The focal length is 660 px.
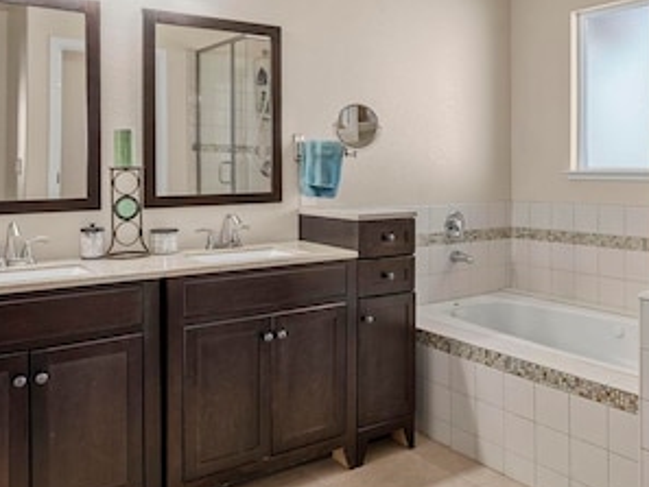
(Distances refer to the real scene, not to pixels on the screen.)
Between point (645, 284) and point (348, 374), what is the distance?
1664mm

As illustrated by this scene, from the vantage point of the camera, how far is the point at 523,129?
12.8ft

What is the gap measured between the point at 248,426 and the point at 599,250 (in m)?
2.11

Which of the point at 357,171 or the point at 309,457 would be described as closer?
the point at 309,457

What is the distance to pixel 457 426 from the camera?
2.97 meters

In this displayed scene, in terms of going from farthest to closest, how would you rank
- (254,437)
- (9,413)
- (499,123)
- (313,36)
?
1. (499,123)
2. (313,36)
3. (254,437)
4. (9,413)

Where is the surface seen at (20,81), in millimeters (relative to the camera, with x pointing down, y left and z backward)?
(-618, 1130, -2558)

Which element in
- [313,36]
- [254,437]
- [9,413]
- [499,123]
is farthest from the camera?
[499,123]

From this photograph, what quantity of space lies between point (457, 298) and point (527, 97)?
1304mm

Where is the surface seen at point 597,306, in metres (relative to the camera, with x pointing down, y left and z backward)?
(0.34, -1.50, -3.51)

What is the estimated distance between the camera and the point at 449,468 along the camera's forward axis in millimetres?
2836

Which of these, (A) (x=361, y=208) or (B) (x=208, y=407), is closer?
(B) (x=208, y=407)

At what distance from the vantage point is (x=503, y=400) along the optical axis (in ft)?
8.90

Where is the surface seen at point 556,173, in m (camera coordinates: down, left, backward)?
(-0.41, -1.37, -3.73)

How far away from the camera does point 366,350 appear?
9.41 feet

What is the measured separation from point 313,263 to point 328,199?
69 centimetres

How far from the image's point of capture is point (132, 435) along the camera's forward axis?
2363 millimetres

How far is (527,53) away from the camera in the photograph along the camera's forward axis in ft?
12.6

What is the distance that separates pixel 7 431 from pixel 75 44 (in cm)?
142

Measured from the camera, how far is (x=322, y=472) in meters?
2.85

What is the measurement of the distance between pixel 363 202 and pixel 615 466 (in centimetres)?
175

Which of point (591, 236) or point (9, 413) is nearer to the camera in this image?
point (9, 413)

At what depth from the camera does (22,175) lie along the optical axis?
102 inches
